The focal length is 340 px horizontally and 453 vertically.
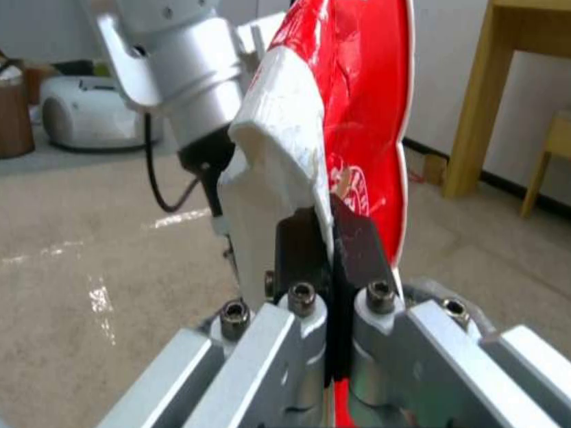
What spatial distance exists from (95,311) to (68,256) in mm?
247

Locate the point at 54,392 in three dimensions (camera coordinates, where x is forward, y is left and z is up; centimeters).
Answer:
(66.7, 45.8, -26.7)

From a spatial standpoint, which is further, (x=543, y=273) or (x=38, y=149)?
(x=38, y=149)

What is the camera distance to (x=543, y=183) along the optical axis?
69.99 inches

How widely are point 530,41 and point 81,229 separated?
6.743 feet

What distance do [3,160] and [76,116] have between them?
31.3 centimetres

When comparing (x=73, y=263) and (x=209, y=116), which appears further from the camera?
(x=73, y=263)

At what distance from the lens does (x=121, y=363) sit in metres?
0.739

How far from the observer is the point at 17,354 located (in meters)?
0.724

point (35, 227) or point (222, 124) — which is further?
point (35, 227)

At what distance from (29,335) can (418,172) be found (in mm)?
1869

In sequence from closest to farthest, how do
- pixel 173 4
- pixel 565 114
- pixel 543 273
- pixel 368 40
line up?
1. pixel 368 40
2. pixel 173 4
3. pixel 543 273
4. pixel 565 114

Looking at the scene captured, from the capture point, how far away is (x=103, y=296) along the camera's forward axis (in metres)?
0.886

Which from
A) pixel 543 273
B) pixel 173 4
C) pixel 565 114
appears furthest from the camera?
pixel 565 114

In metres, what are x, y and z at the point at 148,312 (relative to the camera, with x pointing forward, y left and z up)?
(0.861, 0.351, -0.190)

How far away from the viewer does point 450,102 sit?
2094mm

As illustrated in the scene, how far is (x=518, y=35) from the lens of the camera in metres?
1.628

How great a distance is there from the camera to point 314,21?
119 millimetres

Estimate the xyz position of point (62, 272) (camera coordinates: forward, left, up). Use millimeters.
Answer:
(938, 622, -124)

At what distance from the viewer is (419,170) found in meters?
1.995

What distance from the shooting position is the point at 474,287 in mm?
1125

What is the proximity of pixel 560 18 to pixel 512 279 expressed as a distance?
3.120 feet

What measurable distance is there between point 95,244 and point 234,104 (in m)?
0.983
